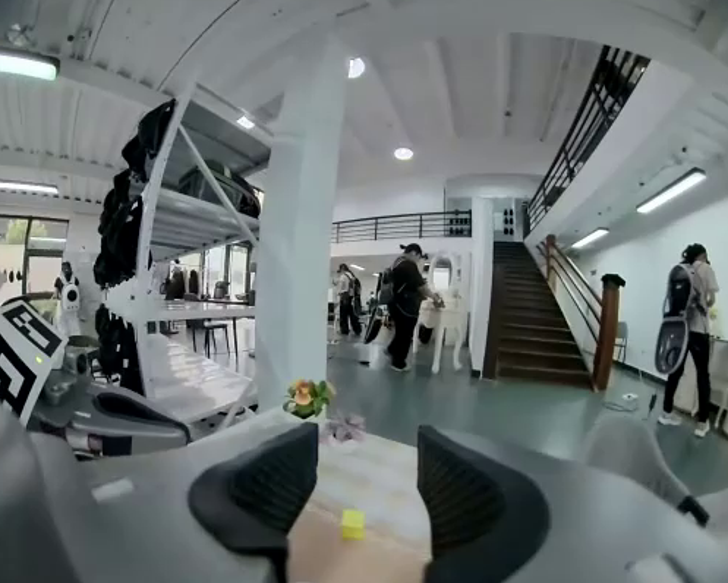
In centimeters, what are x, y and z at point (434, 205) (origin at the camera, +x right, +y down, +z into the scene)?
(196.0, -244.9, 596.0)

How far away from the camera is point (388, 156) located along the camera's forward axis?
632.4cm

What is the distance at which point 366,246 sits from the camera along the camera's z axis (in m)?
6.50

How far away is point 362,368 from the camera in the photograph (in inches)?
97.72

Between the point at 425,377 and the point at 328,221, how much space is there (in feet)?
6.40

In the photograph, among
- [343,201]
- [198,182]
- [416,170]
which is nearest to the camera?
[198,182]

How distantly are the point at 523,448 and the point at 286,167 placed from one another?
6.158ft

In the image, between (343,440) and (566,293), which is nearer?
(343,440)

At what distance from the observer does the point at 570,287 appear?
2.70 meters

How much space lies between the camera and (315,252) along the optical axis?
0.93 meters

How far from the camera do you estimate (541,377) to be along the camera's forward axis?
1986mm

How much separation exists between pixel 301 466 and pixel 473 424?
1695 mm

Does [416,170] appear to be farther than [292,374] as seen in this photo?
Yes

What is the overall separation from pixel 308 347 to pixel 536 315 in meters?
3.41

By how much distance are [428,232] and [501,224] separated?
2.17 meters

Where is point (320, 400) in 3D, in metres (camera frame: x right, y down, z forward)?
(-0.097, 0.235, 0.437)

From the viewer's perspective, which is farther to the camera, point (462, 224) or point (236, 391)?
point (462, 224)

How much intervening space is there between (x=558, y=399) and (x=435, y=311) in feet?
5.23

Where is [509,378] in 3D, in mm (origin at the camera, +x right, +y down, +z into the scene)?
(1652, 956, 2100)

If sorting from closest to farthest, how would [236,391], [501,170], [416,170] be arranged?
[236,391], [501,170], [416,170]

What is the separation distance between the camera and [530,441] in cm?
100.6

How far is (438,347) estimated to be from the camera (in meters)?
2.40

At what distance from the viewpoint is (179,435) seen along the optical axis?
133 mm
